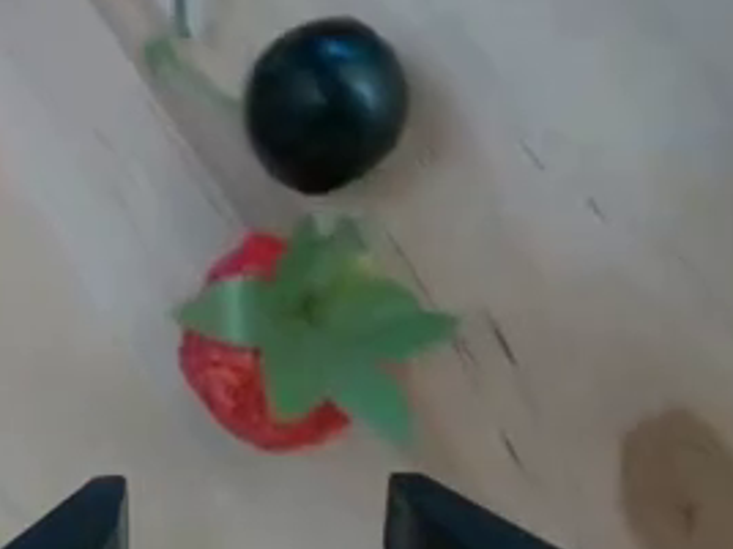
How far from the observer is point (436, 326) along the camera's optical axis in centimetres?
13.8

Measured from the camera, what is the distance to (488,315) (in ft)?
0.446

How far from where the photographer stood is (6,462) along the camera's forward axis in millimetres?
167

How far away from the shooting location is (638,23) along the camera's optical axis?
0.129 meters

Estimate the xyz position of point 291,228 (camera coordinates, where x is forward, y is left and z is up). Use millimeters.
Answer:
(146, 13, 7)

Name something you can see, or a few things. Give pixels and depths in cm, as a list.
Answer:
- strawberry (283, 359): 12.9 cm
- dark berry (326, 99): 12.6 cm

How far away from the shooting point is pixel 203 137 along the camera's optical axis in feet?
0.494

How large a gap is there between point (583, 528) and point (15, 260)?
110 mm

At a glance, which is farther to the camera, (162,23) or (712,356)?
(162,23)

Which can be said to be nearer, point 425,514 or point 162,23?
point 425,514

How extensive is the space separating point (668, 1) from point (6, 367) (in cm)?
12.6

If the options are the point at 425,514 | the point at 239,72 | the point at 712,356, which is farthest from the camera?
the point at 239,72

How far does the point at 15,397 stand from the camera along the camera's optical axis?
166mm

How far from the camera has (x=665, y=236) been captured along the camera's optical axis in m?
0.128

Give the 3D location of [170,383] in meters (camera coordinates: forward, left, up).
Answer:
(0.154, 0.034, -0.019)

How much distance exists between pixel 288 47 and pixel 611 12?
0.042 meters

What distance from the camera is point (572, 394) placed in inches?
5.21

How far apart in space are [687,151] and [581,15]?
0.023 m
